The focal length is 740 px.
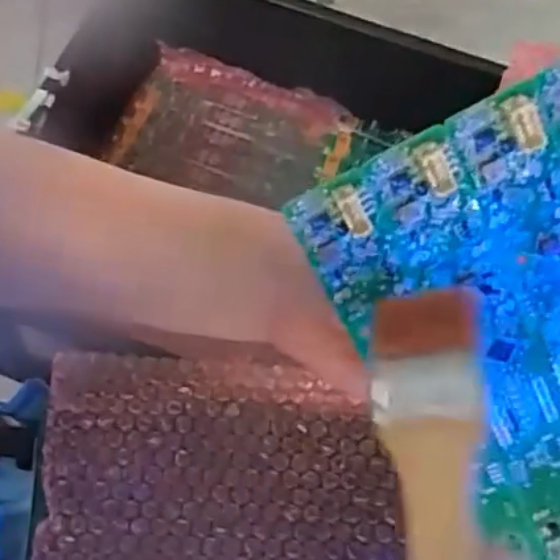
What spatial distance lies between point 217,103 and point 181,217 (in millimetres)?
520

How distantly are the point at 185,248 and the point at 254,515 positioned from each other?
0.586 ft

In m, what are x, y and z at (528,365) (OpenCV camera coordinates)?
(0.083, 0.030, 0.264)

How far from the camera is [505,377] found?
26.4 cm

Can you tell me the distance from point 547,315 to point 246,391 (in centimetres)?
23.6

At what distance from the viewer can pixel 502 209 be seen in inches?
9.34

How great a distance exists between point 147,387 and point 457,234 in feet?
0.853

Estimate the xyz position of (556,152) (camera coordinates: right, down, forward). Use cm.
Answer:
(7.9, -3.6, 23.1)

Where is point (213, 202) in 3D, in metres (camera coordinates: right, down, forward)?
(-0.031, -0.034, 0.334)

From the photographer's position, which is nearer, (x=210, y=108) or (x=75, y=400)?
(x=75, y=400)

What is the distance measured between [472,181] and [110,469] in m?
0.281

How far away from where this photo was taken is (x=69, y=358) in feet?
1.440

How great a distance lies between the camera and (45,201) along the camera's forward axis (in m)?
0.333

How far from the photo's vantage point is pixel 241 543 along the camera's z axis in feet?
1.359

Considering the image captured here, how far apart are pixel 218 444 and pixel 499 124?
0.273 m

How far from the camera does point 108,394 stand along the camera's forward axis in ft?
1.433

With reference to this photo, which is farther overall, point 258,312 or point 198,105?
point 198,105

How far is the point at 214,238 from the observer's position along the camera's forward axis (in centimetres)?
32.7

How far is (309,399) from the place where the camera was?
0.460 m

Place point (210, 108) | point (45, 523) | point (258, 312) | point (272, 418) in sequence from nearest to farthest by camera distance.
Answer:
point (258, 312), point (45, 523), point (272, 418), point (210, 108)

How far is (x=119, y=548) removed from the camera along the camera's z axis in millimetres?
401

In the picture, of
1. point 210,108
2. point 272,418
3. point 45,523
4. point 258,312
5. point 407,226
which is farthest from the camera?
point 210,108

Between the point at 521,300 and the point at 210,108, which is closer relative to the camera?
the point at 521,300
